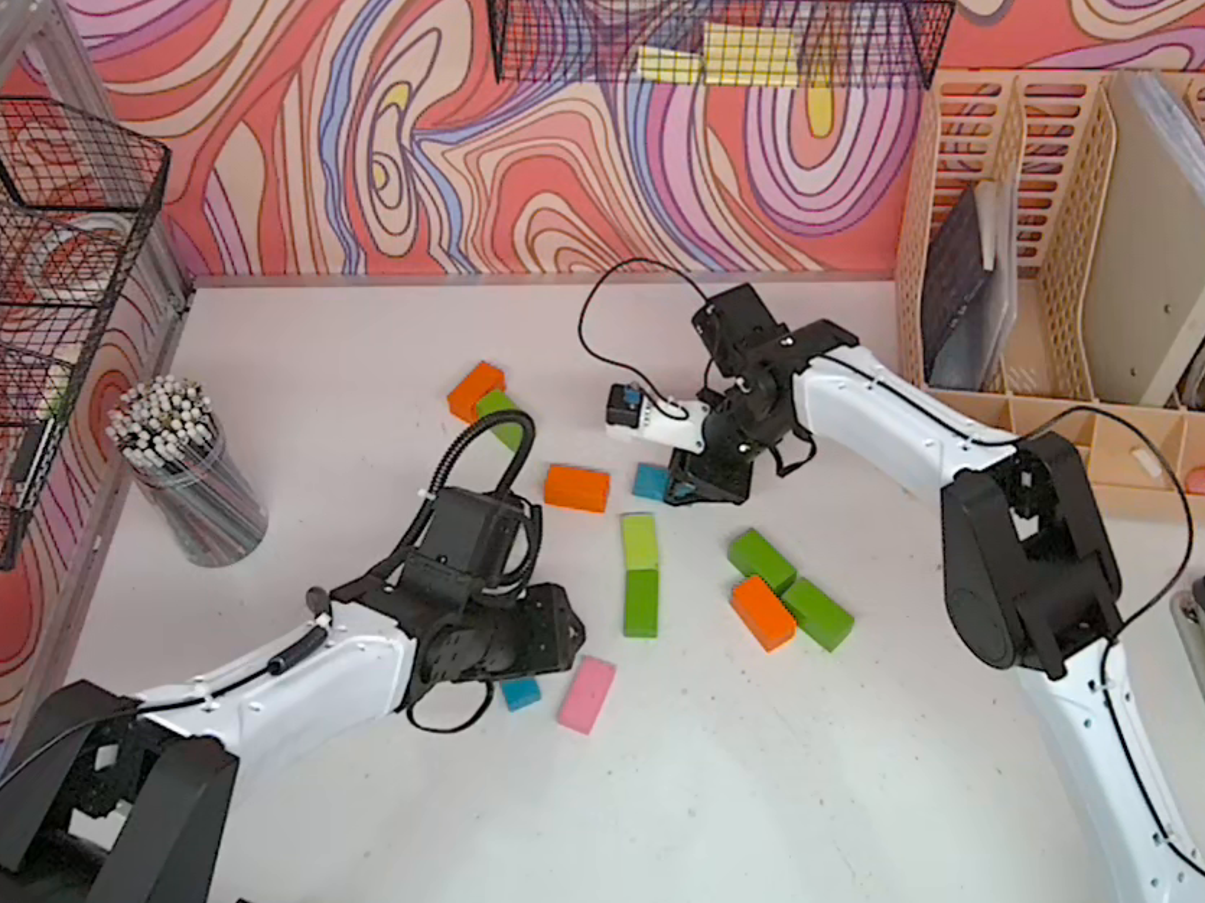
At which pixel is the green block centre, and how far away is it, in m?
(640, 592), 0.973 m
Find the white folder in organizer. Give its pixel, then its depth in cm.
(1175, 269), 88.3 cm
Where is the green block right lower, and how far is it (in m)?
(824, 620), 0.940 m
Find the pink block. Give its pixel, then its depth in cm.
(589, 683), 92.1 cm
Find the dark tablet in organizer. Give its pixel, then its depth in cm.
(969, 320), 106.3 cm
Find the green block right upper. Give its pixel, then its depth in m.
(752, 553), 0.988 m
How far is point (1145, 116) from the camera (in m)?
0.955
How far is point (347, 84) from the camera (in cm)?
107.6
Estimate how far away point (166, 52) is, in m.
1.031
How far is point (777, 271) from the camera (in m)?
1.275
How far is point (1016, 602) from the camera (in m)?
0.638
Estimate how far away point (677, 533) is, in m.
1.011
